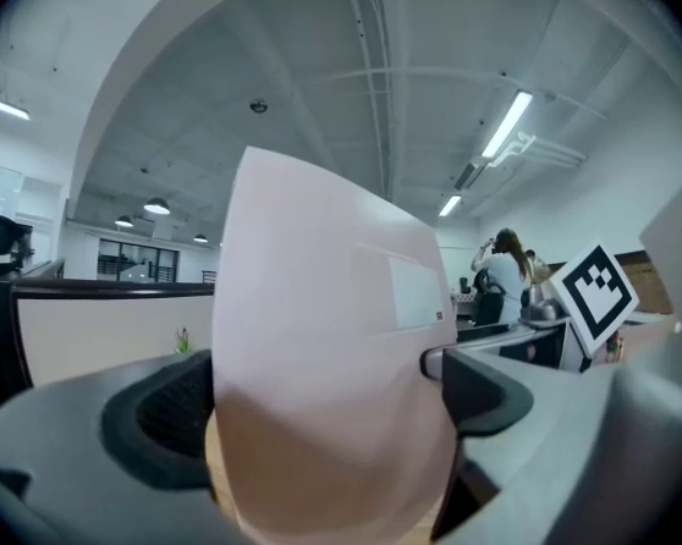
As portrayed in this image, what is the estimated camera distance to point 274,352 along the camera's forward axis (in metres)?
0.082

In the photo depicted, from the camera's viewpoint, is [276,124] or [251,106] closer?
[251,106]

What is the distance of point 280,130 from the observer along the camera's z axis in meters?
2.560

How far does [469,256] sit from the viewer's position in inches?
189.91

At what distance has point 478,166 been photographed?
85.95 inches

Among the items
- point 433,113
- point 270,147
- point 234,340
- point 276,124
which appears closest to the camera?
point 234,340

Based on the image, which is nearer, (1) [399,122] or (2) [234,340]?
(2) [234,340]

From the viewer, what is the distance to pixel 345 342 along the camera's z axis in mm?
102

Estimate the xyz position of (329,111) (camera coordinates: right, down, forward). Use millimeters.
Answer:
(-160, -2489, 2266)

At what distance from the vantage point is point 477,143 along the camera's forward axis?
2310 mm

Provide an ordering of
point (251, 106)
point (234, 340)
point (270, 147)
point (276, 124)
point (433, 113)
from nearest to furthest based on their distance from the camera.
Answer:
1. point (234, 340)
2. point (251, 106)
3. point (433, 113)
4. point (276, 124)
5. point (270, 147)

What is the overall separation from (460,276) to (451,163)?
321.9cm

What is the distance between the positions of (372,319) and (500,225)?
5301 millimetres

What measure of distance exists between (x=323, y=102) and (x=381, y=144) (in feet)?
4.110

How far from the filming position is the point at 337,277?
0.108 meters

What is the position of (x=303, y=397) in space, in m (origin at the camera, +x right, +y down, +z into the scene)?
(-0.019, 0.065, 0.084)

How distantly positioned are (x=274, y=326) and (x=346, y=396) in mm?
59

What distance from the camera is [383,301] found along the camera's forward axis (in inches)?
4.75

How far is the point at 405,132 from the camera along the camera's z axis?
2.509 metres

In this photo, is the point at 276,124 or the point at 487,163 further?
the point at 276,124

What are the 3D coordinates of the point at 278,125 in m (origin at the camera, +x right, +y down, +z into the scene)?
(-1.040, -2.464, 2.446)

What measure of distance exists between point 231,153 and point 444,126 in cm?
394.7

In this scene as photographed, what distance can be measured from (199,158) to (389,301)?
4760 millimetres
